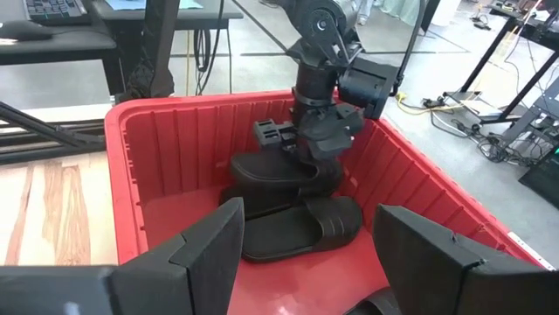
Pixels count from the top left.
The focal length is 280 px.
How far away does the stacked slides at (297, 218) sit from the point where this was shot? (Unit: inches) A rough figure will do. 21
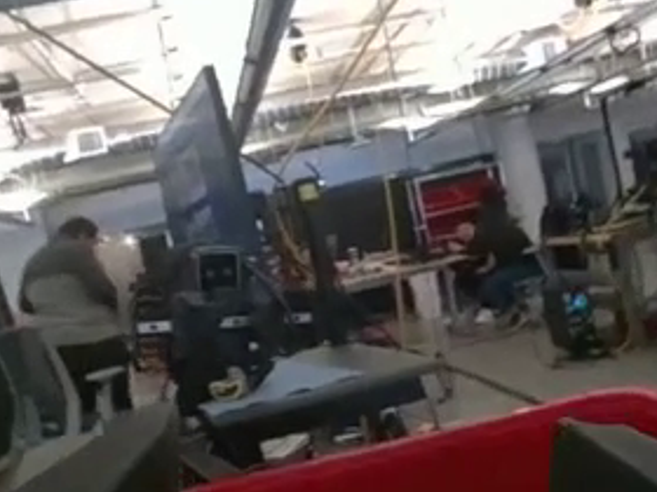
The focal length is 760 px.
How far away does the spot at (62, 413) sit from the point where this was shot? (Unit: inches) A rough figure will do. 134
